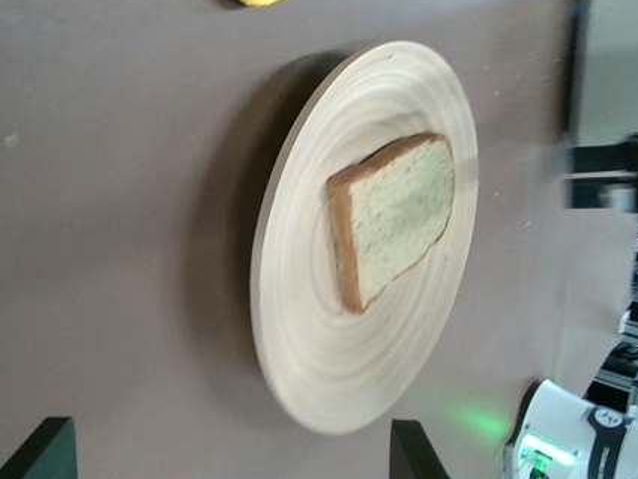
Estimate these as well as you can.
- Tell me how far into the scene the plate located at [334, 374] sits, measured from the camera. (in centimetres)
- Its depth is about 45.6 cm.
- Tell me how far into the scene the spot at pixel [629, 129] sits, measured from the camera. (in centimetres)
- Its depth is about 81.7 cm.
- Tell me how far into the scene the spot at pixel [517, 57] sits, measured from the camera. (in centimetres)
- Its depth is about 69.2 cm.
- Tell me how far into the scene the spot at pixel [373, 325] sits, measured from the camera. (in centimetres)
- Its depth is about 50.2 cm.
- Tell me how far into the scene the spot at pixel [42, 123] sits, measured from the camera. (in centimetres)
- Its depth is about 26.2 cm.
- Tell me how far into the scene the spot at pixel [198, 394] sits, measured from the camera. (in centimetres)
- Its depth is about 38.1 cm.
